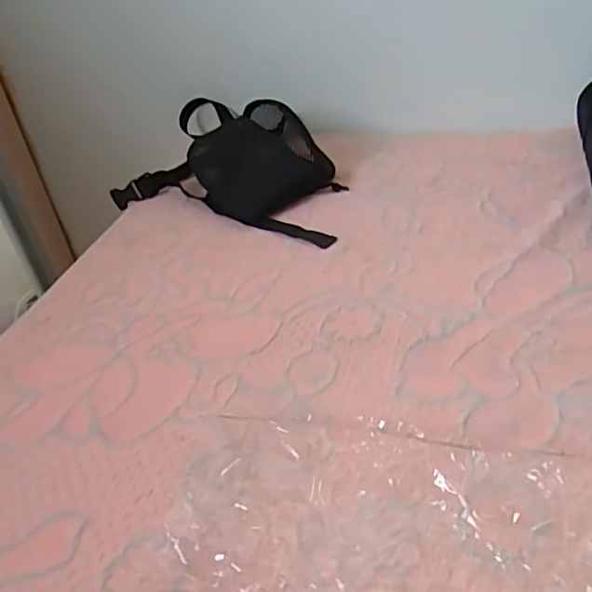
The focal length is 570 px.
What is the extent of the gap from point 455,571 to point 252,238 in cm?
42.1

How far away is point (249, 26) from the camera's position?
1.08 meters

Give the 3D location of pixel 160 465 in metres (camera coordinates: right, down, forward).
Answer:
(-0.099, 0.124, 0.417)

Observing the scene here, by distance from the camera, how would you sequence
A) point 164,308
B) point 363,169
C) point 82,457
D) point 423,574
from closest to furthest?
point 423,574
point 82,457
point 164,308
point 363,169

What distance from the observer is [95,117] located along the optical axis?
1108 millimetres

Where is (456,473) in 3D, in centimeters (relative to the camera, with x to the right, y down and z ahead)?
(10.6, 11.7, 37.6)

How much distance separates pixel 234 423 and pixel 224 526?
8.9 centimetres

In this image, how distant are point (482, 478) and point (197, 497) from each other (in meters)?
0.19

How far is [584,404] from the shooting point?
1.387ft

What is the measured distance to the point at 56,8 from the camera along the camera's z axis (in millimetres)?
981

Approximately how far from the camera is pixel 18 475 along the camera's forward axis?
0.42 meters

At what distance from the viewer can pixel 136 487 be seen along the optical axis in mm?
405

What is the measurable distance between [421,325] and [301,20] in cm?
75.5

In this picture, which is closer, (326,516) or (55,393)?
(326,516)

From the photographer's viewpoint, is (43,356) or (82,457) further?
(43,356)

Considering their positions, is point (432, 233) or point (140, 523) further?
point (432, 233)

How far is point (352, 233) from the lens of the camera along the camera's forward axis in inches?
25.30

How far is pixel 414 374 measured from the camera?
1.530 feet

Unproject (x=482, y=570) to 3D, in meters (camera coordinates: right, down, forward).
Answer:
(0.107, 0.157, 0.326)

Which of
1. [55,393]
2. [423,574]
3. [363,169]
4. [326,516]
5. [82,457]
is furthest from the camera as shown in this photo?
[363,169]

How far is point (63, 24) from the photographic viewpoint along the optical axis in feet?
3.28

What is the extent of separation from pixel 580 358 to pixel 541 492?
14.2 cm

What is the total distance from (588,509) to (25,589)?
349mm
